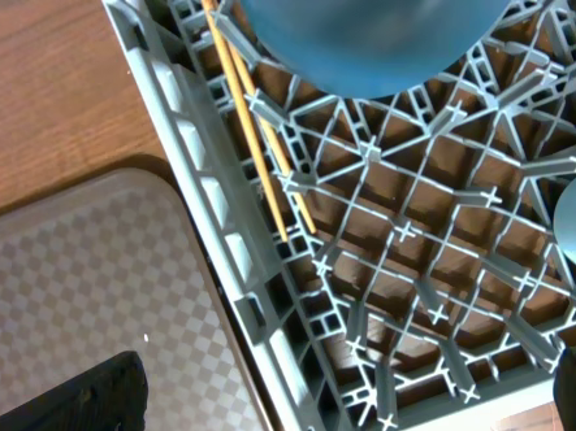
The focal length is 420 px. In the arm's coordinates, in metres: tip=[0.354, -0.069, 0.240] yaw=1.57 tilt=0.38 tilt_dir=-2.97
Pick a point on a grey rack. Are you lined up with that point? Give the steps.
Grey rack: pixel (340, 416)
Spot straight below the gripper: (362, 260)
Gap right in the picture ≈ -0.016 m
Gap up in the picture ≈ -0.121 m
Picture right, in the arm's axes = (cos(yaw), sin(yaw)) = (cos(1.57), sin(1.57)) = (0.001, 1.000)
Picture up, in the arm's axes = (-sin(yaw), cos(yaw)) = (-1.000, 0.001)
Move = gap right × picture right + gap up × picture up = -0.016 × (0.001, 1.000) + (-0.121) × (-1.000, 0.001) = (0.121, -0.016) m
New position = tip + move = (0.354, -0.069) + (0.121, -0.016) = (0.475, -0.085) m
Distance to move = √(0.121² + (-0.016)²) = 0.122 m
Lined up (within 0.02 m)? 0.122 ≥ 0.02, so no
